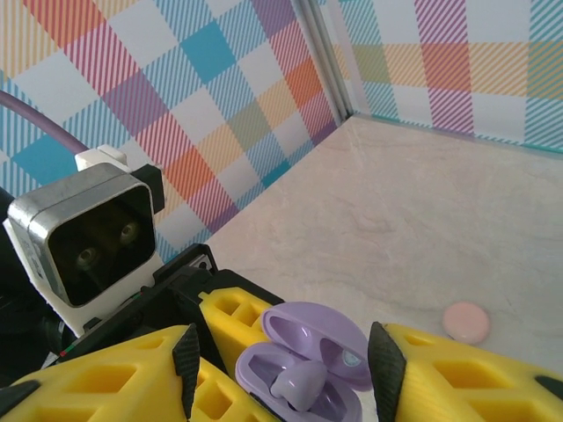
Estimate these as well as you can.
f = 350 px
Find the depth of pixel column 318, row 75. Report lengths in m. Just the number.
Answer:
0.840
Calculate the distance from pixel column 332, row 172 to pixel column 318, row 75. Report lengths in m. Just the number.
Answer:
0.272
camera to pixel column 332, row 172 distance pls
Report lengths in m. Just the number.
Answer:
0.734
